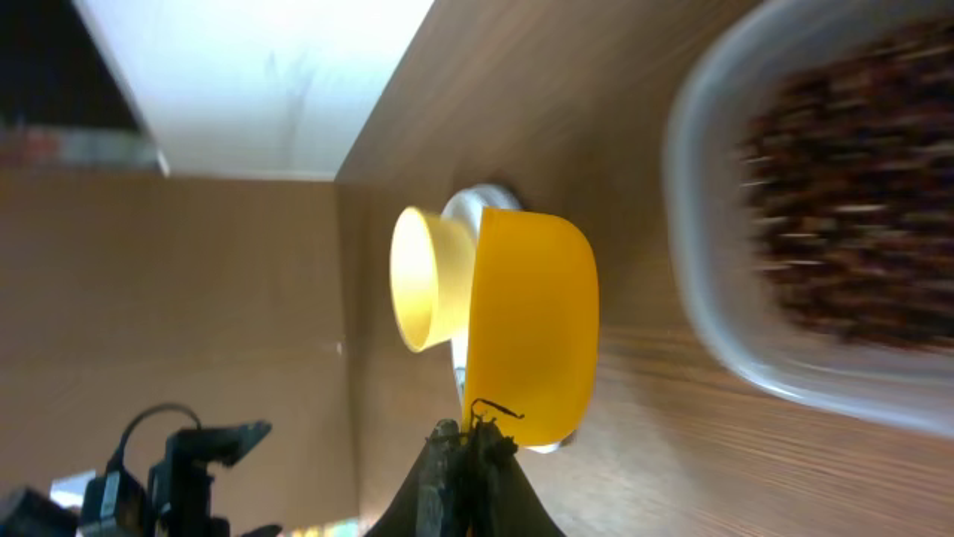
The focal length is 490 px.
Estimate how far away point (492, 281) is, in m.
0.118
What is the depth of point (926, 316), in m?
0.134
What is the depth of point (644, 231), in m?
0.284
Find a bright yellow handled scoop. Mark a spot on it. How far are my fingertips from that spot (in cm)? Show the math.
Where the fingertips would meet: at (471, 445), depth: about 9.5 cm
Bright yellow handled scoop: at (534, 293), depth: about 12.0 cm
Ahead = object depth - fingertip depth = 12.0 - 9.5 = 2.5 cm
Right of the fingertips: about 1.5 cm
Down from the fingertips: about -2.9 cm
Total distance = sqrt(ahead^2 + right^2 + down^2) = sqrt(2.5^2 + 1.5^2 + (-2.9)^2) = 4.1 cm
